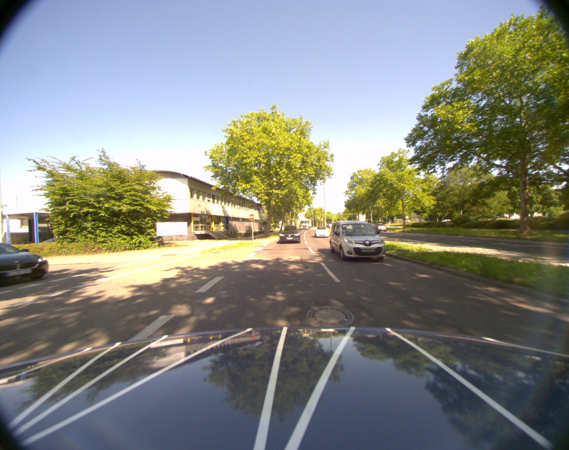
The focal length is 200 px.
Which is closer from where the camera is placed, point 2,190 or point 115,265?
point 115,265

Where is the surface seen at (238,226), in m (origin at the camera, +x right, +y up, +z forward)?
(-10.53, 0.21, 45.01)

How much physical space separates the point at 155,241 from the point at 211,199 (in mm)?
14308

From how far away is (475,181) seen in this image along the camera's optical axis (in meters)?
33.3

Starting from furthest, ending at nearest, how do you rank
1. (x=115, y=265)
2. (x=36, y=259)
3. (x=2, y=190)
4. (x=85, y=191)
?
(x=2, y=190)
(x=85, y=191)
(x=115, y=265)
(x=36, y=259)

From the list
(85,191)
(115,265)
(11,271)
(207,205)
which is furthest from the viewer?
(207,205)

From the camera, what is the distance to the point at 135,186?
55.1 feet

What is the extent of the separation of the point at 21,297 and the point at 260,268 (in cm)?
665

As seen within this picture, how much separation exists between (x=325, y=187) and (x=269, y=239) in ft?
68.9

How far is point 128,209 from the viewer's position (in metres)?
16.1

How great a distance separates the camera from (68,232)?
16207 millimetres

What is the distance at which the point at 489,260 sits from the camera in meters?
5.99

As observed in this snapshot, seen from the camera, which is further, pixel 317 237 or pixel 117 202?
pixel 317 237

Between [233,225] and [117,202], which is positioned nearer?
[117,202]

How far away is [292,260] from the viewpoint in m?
9.88

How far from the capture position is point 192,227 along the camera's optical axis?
93.9 ft

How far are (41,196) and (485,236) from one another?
3467 centimetres

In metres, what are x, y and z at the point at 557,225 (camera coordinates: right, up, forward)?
(27.84, 0.20, 20.43)

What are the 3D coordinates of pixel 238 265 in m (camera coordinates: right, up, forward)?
(-2.06, -1.70, 8.83)

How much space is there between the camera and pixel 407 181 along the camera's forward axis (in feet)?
111

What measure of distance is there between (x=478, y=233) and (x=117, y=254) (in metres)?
31.5

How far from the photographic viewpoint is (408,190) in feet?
116

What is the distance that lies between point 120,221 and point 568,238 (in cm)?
3180
